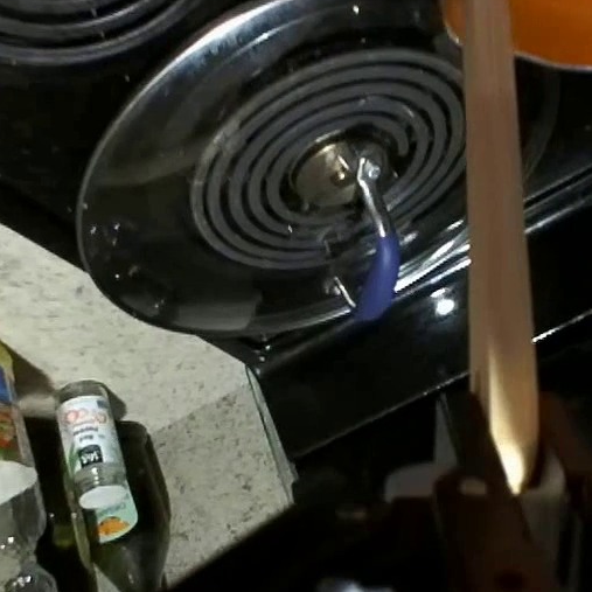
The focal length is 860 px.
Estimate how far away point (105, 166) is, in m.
0.441
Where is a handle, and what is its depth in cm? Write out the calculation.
Location: (498, 227)
Edges: (467, 215), (524, 211)
Apparent span = sqrt((524 - 467)^2 + (215 - 211)^2) = 57 px
Actual span ≈ 1.1 cm
Distance from the camera = focal length * actual span / apparent span = 860 * 1.1 / 57 = 16.6 cm
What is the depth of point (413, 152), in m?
0.530
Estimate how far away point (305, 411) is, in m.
0.693
